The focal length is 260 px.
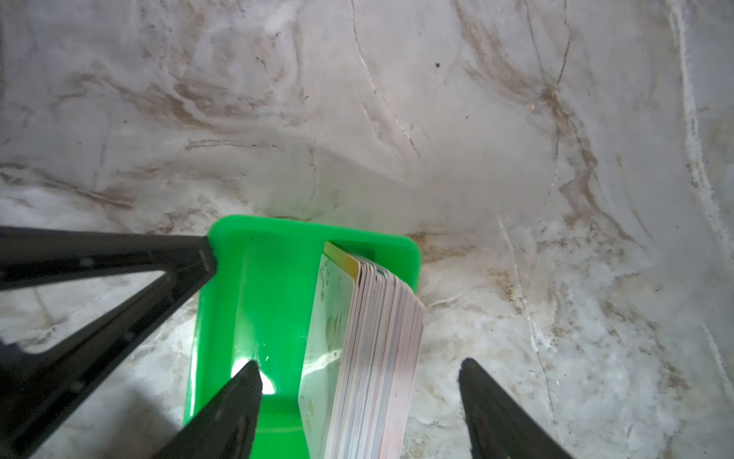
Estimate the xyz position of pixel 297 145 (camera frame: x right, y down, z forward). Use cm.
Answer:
(-3.9, -4.7, 15.8)

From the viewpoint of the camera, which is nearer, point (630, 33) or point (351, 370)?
point (351, 370)

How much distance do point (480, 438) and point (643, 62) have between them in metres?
0.23

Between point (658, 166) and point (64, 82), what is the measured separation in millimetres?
374

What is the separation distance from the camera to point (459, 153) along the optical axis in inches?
6.43

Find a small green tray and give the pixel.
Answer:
[274,286]

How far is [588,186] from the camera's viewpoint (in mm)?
168

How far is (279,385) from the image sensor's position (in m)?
0.15

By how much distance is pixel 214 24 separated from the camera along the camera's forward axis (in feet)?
0.50

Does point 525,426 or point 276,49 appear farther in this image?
point 276,49

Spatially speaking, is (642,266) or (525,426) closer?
(525,426)

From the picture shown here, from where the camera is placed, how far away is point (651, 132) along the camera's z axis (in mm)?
168

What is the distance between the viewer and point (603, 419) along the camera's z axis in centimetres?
17.6

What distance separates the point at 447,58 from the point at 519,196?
3.71 inches

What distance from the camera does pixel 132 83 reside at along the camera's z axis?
153mm

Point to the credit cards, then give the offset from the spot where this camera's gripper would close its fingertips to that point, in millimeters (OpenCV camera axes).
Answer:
[373, 349], offset (6, -3, 13)

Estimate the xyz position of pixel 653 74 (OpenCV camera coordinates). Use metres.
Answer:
(0.190, -0.093, 0.167)

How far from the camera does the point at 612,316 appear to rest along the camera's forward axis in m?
0.17

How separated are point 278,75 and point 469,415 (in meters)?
0.18
